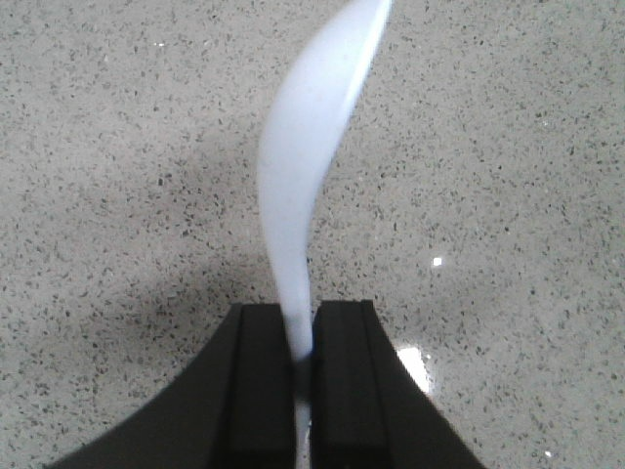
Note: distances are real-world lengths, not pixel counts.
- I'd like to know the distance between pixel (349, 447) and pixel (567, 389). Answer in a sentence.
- Between pixel (349, 447) and pixel (567, 389), the distance is 22.2 centimeters.
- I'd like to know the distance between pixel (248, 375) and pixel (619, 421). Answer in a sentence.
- Between pixel (248, 375) and pixel (619, 421), the distance is 24.3 centimeters.
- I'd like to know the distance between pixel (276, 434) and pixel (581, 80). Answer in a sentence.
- Between pixel (276, 434) and pixel (581, 80), the distance is 28.9 centimeters.
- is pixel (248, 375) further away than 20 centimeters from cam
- No
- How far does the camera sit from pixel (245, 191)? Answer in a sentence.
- In camera coordinates, pixel (245, 191) has a depth of 25.6 centimeters.
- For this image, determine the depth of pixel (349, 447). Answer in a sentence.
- Along the camera's viewing axis, pixel (349, 447) is 7.3 centimeters out.
